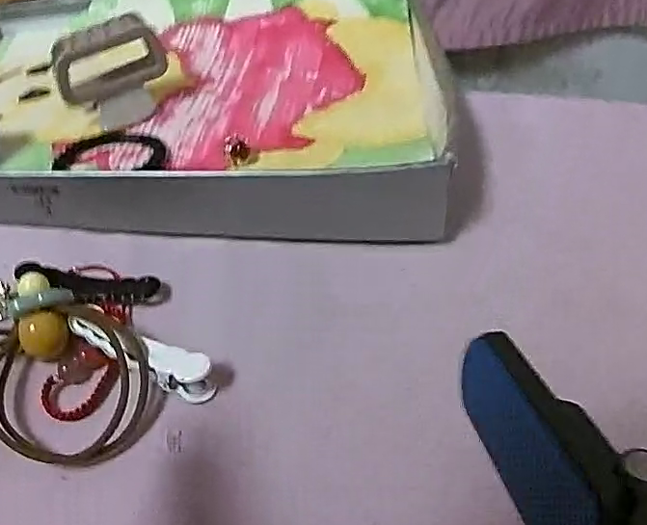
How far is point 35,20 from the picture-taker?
0.41m

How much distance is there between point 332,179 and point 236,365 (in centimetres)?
7.1

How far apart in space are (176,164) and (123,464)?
15.4cm

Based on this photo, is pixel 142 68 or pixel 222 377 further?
pixel 142 68

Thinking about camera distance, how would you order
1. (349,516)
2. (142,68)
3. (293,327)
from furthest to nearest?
(142,68), (293,327), (349,516)

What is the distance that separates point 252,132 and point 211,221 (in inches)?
3.20

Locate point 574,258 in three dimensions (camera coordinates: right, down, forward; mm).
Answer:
(100, 1, 222)

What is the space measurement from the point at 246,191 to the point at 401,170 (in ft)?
0.18

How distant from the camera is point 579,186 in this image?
256mm

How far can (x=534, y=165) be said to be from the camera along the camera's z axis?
0.886 feet

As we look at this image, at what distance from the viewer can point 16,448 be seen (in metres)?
0.16

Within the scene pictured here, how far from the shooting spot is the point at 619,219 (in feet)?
0.78

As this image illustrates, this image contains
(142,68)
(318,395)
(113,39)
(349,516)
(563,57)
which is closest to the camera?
(349,516)

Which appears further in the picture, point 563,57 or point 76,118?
point 563,57

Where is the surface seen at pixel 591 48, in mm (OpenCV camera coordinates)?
(671, -481, 1270)

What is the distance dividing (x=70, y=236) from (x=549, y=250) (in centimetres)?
19.8

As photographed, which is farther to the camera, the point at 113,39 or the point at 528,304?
the point at 113,39

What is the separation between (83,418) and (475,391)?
123 mm

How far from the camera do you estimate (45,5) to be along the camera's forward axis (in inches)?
16.06

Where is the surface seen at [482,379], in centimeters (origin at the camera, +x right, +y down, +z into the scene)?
(3.1, 2.3, 10.9)

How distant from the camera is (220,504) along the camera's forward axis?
0.15m

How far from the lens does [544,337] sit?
0.641ft

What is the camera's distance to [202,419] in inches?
6.88
